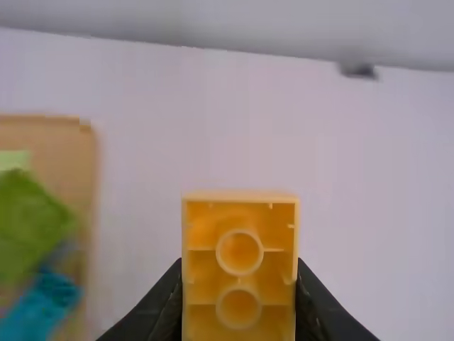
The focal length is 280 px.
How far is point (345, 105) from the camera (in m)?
0.380
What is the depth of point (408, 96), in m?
0.421
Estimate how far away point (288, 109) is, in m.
0.354
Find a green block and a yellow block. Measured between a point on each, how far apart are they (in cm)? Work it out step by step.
Green block: pixel (30, 224), depth ~ 21.2 cm
Yellow block: pixel (240, 266), depth ~ 7.7 cm
Difference across the image ~ 16.0 cm
Depth difference = 21.2 - 7.7 = 13.5 cm
Total distance = sqrt(difference across the image**2 + depth difference**2) = sqrt(16.0**2 + 13.5**2) = 20.9 cm
